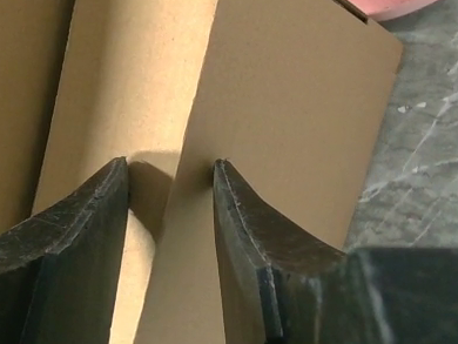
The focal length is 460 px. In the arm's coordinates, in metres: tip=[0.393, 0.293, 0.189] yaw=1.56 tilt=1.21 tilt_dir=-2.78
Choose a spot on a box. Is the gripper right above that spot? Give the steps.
Box: pixel (181, 46)
Going straight down, the gripper lands at: (273, 177)
Error right in the picture ≈ 0.019 m (measured parallel to the ground, though from here the point appears left of the landing spot)
Error up in the picture ≈ 0.034 m
Picture right, in the arm's axes = (cos(yaw), sin(yaw)) = (cos(1.56), sin(1.56)) = (0.011, 1.000)
Picture up, in the arm's axes = (-sin(yaw), cos(yaw)) = (-1.000, 0.011)
Move = error right × picture right + error up × picture up = 0.019 × (0.011, 1.000) + 0.034 × (-1.000, 0.011) = (-0.034, 0.019) m
New position = tip + move = (0.393, 0.293) + (-0.034, 0.019) = (0.359, 0.312) m
Length of the move = √((-0.034)² + 0.019²) = 0.039 m
Lined up (within 0.02 m)? 0.039 ≥ 0.02, so no
